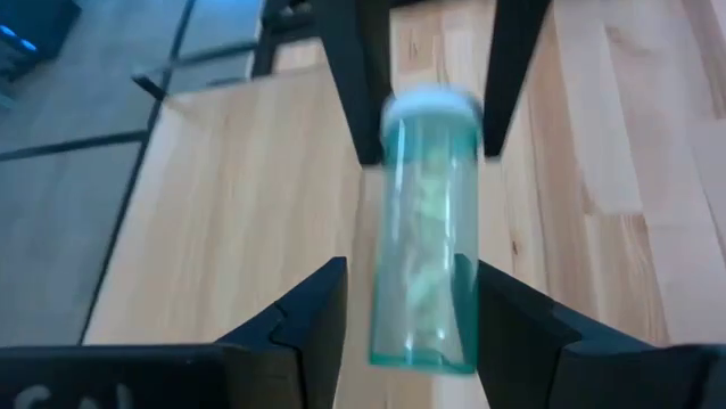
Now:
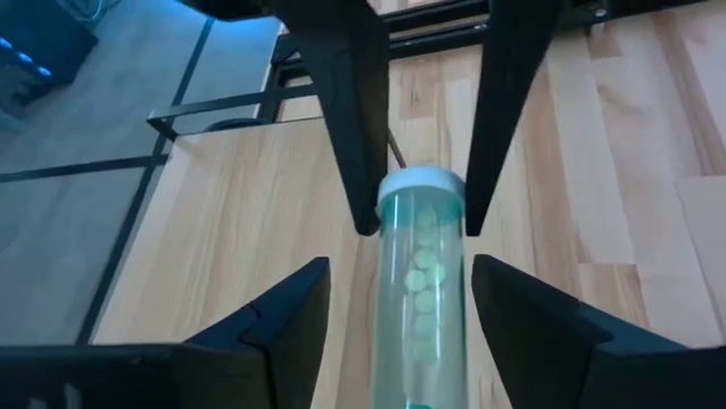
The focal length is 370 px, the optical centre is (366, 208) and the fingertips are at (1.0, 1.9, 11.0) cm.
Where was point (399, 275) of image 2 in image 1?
[403, 210]
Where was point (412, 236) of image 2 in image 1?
[420, 168]
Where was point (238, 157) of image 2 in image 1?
[231, 115]
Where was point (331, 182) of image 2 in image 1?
[328, 143]
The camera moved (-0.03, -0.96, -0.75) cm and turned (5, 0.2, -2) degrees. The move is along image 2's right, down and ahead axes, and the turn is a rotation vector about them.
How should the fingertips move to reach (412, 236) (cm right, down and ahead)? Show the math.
In image 1: (420, 168)
Lens distortion: small
With the camera's turn undone = (420, 168) rotated by (-5, -0.2, 2) degrees = (419, 202)
Shift in y = 202 - 236 = -34 px
Pixels from centre = 202 - 208 = -6 px
Depth = (focal length * move down - pixels from centre * move ahead) / shift = (370 * (-0.96) - (-6) * (-0.75)) / (-34) = (-355.2 - 4.5) / (-34) = -359.7 / (-34) = 10.6 cm
Right of the camera = (x - centre x) * depth / focal length = (412 - 366) * 10.6 / 370 = 1.3 cm
Down from the camera = (y - centre y) * depth / focal length = (236 - 208) * 10.6 / 370 = 0.8 cm
Offset = (right, down, depth) - fingertips = (1.3, 0.8, 10.6) - (1.0, 1.9, 11.0) = (0.3, -1.1, -0.4) cm
Is that point where the fingertips would close? maybe
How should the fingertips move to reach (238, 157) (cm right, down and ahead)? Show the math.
In image 1: (231, 115)
Lens distortion: small
With the camera's turn undone = (231, 115) rotated by (-5, -0.2, 2) degrees = (235, 144)
Shift in y = 144 - 157 = -13 px
Pixels from centre = 144 - 208 = -64 px
Depth = (focal length * move down - pixels from centre * move ahead) / shift = (370 * (-0.96) - (-64) * (-0.75)) / (-13) = (-355.2 - 48) / (-13) = -403.2 / (-13) = 31.0 cm
Right of the camera = (x - centre x) * depth / focal length = (238 - 366) * 31.0 / 370 = -10.7 cm
Down from the camera = (y - centre y) * depth / focal length = (157 - 208) * 31.0 / 370 = -4.3 cm
Offset = (right, down, depth) - fingertips = (-10.7, -4.3, 31.0) - (1.0, 1.9, 11.0) = (-11.7, -6.2, 20.0) cm
Is that point where the fingertips would close? no
